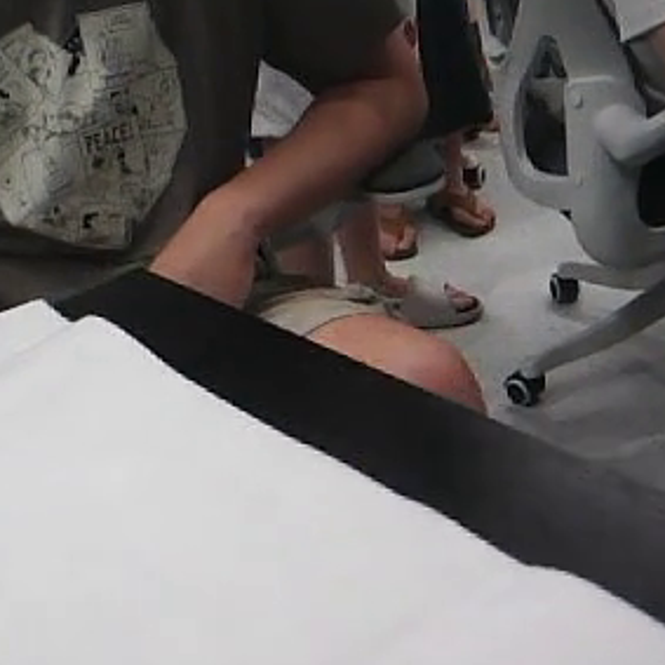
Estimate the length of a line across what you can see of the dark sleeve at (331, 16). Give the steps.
Actual size ≈ 12.5 cm
Endpoints: (264, 16), (402, 16)
Apparent size = 402 - 264 = 138 px
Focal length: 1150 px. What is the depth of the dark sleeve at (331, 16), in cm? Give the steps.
Depth = focal length · actual size / apparent size = 1150 · 12.5 / 138 = 104.2 cm
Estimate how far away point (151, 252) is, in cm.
101.9
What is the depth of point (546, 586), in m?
0.417
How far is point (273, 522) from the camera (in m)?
0.487
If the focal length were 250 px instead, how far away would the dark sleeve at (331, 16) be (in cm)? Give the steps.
Depth = focal length · actual size / apparent size = 250 · 12.5 / 138 = 22.6 cm
